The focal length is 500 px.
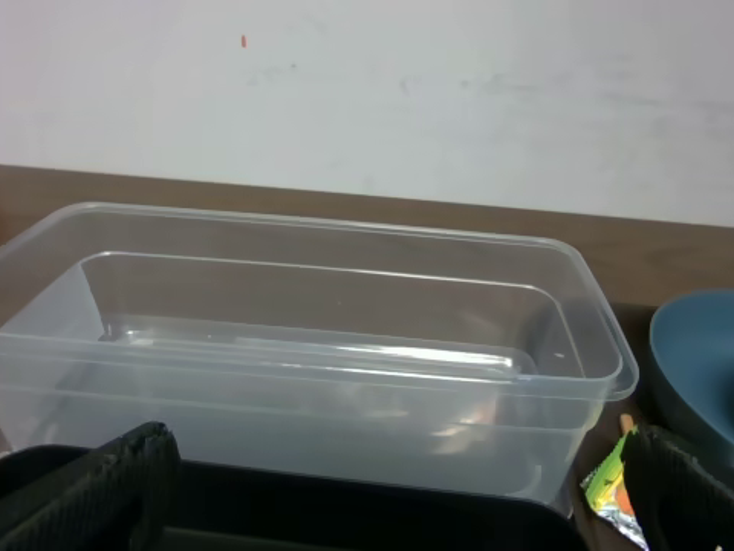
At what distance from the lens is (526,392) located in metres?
0.200

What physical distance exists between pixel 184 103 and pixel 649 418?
22.08 inches

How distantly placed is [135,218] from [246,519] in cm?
19.6

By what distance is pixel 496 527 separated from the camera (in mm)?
221

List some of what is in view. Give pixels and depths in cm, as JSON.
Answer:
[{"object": "tub", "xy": [276, 306], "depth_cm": 35.7}]

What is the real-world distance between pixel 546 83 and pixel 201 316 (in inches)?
16.73

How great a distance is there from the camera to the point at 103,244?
0.333m

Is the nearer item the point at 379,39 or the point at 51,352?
the point at 51,352

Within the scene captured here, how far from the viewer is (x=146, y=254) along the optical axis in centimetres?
34.0

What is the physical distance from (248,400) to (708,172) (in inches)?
23.07

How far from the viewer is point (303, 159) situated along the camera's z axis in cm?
60.2

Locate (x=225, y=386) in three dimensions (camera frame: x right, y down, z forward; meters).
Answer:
(-0.063, 0.050, 0.227)

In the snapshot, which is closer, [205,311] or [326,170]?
[205,311]

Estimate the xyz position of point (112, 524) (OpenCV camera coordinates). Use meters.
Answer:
(-0.041, 0.040, 0.083)

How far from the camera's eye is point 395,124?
0.568 metres

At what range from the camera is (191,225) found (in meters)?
0.325

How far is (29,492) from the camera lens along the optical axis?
0.231 ft

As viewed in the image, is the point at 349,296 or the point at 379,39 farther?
the point at 379,39
